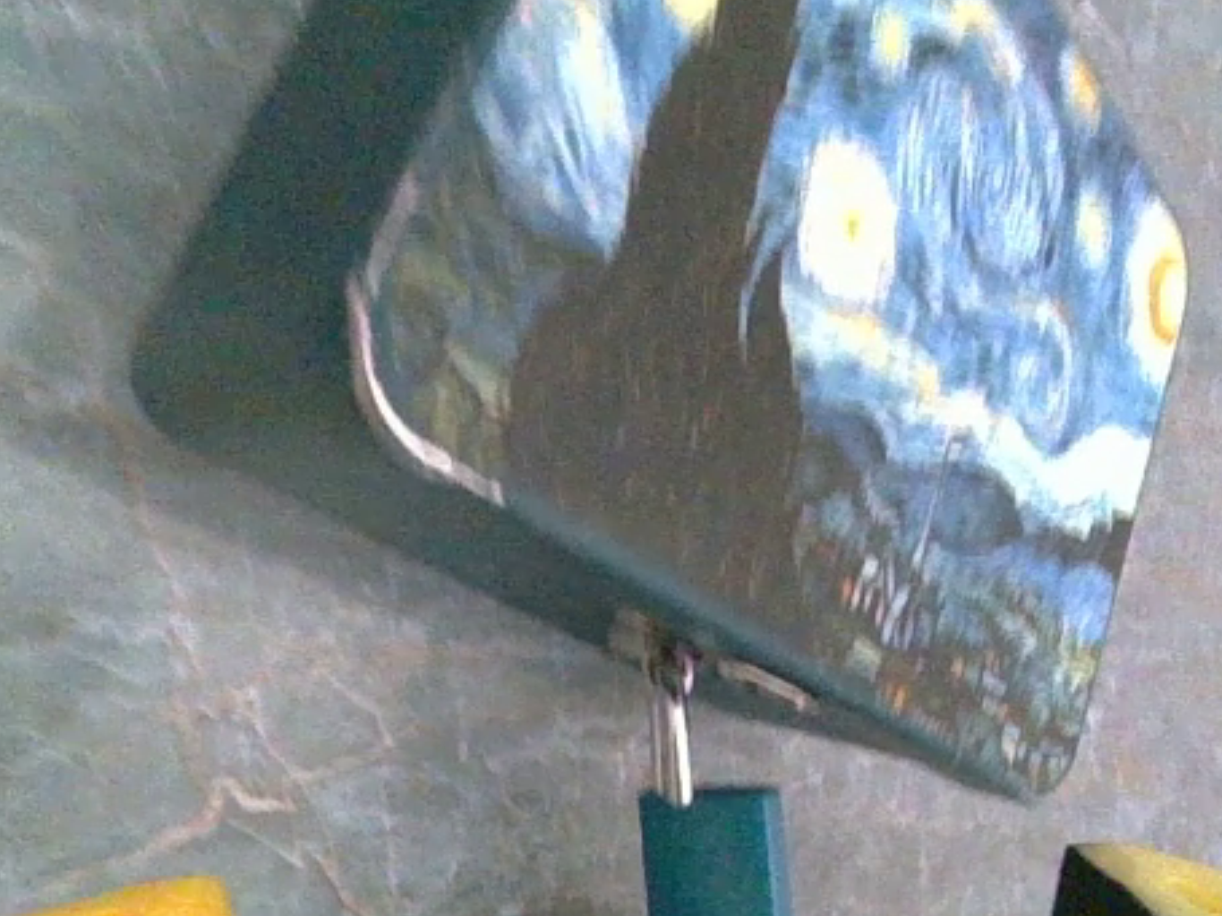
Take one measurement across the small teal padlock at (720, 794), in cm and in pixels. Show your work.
Physical size: about 2.3 cm
Edges: (641, 802), (775, 790)
Size in the image = sqrt((775 - 641)^2 + (802 - 790)^2) = 135 px
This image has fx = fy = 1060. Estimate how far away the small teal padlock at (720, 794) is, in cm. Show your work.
Depth = focal length * physical size / size in the image = 1060 * 2.3 / 135 = 18.1 cm
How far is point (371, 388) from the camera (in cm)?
9.9
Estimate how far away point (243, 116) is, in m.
0.17
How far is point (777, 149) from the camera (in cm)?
13.7
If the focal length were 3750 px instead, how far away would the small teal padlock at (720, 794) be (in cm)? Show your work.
Depth = focal length * physical size / size in the image = 3750 * 2.3 / 135 = 63.9 cm
